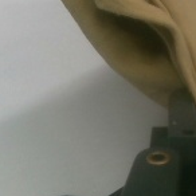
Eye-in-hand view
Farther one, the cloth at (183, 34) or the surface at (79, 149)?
The surface at (79, 149).
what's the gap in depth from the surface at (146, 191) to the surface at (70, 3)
2.1 in.
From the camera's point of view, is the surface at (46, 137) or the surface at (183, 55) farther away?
The surface at (46, 137).
